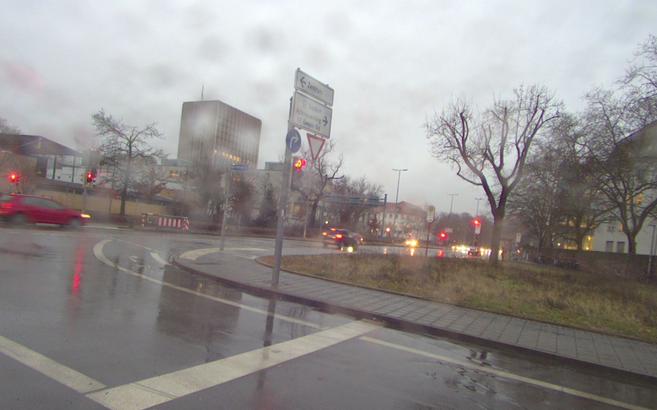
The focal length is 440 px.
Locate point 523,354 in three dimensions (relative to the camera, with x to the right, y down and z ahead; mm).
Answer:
(3260, 2424, 7478)

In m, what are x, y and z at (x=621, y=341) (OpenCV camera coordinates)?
(5.80, 2.64, 9.03)

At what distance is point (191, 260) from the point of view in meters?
14.3

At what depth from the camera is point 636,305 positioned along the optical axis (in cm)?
1351

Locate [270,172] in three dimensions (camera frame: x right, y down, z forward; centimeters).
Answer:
(-152, -80, 1128)

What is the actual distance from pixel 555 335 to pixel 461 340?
7.13 ft

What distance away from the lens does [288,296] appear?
32.0 feet

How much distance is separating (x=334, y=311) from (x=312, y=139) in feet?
15.0

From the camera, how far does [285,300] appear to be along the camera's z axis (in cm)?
974

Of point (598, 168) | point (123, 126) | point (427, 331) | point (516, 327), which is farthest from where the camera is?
point (123, 126)

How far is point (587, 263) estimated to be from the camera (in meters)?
47.8

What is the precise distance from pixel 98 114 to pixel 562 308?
50443mm

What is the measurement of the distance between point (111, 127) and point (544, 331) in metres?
53.0

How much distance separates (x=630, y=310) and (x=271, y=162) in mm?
10300

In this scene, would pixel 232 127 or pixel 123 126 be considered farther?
pixel 123 126

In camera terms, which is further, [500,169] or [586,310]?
[500,169]

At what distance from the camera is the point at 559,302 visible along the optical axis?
459 inches

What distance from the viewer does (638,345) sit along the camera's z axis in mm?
8791

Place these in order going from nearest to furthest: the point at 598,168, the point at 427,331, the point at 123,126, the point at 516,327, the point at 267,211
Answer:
the point at 427,331
the point at 516,327
the point at 598,168
the point at 123,126
the point at 267,211

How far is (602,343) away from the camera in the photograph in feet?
28.0

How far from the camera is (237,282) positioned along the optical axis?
10.6 m

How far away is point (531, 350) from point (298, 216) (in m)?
61.0

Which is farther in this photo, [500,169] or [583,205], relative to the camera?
[583,205]
